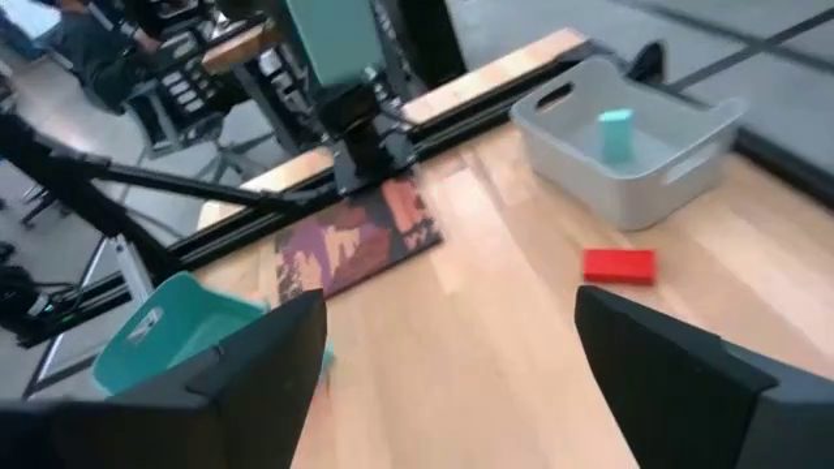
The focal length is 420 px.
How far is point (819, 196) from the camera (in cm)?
36.6
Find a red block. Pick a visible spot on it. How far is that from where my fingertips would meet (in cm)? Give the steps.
Where the fingertips would meet: pixel (456, 302), depth ~ 10.9 cm
Red block: pixel (619, 266), depth ~ 38.1 cm
Ahead = object depth - fingertip depth = 38.1 - 10.9 = 27.2 cm
Right of the fingertips ~ 17.5 cm
Down from the fingertips ~ 1.4 cm
Straight-line distance = sqrt(ahead**2 + right**2 + down**2) = sqrt(27.2**2 + 17.5**2 + 1.4**2) = 32.4 cm
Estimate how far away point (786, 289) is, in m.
0.33
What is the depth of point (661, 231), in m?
0.41
